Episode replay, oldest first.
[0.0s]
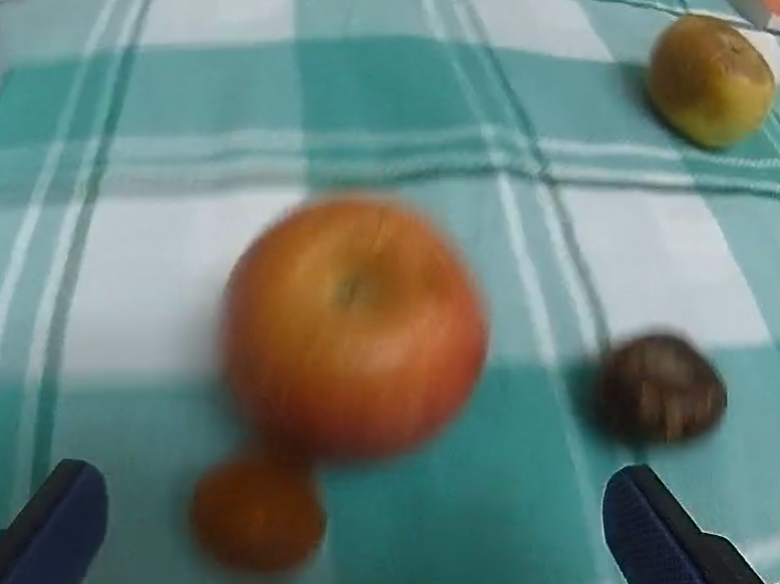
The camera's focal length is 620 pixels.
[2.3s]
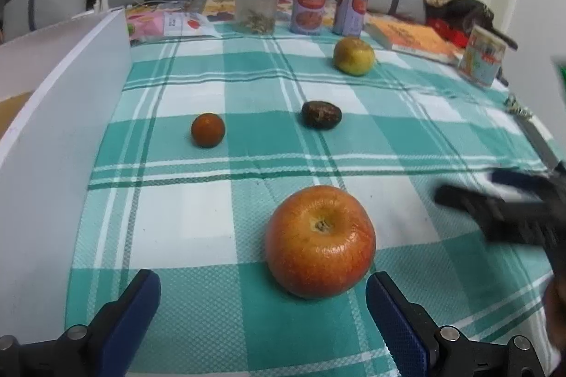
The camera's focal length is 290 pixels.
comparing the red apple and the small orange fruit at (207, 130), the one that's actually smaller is the small orange fruit.
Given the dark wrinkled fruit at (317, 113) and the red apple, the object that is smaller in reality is the dark wrinkled fruit.
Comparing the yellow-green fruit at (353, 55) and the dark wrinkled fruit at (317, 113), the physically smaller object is the dark wrinkled fruit.
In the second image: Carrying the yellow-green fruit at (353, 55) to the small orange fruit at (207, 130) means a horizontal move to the left in the frame.
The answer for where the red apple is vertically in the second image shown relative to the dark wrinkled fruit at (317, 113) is down.
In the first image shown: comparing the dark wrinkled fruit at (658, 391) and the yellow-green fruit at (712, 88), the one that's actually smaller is the dark wrinkled fruit.
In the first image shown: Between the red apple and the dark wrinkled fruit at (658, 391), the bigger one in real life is the red apple.
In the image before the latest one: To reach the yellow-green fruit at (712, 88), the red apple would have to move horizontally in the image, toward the right.
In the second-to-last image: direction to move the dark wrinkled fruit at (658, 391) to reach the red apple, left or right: left
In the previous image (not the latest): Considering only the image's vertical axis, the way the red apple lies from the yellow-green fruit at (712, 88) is down.
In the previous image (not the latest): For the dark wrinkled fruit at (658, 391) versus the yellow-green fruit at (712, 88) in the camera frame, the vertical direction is down.
